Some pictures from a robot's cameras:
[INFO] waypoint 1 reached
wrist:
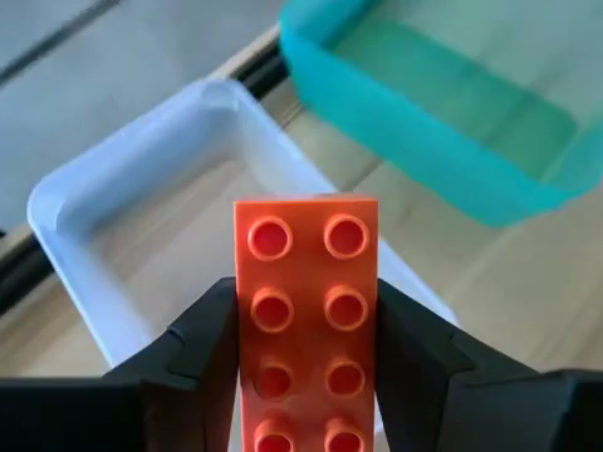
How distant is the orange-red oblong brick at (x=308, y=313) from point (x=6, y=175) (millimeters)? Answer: Roughly 1480 mm.
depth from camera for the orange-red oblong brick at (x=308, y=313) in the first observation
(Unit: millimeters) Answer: The orange-red oblong brick at (x=308, y=313) in the first observation sits about 88 mm away.
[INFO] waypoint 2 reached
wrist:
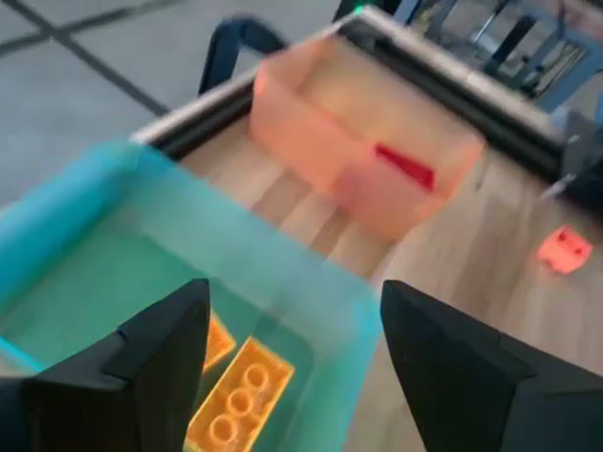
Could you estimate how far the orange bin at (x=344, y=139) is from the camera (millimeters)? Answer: The orange bin at (x=344, y=139) sits about 314 mm away.
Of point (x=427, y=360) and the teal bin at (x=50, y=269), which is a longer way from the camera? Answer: It would be the teal bin at (x=50, y=269).
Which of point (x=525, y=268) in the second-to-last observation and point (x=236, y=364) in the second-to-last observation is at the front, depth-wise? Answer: That's point (x=236, y=364) in the second-to-last observation.
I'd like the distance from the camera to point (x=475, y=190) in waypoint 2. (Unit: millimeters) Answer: Its depth is about 453 mm.
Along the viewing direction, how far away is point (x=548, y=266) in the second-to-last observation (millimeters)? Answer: Somewhere near 247 mm.
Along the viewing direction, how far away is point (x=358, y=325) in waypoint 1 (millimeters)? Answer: It's about 87 mm away.
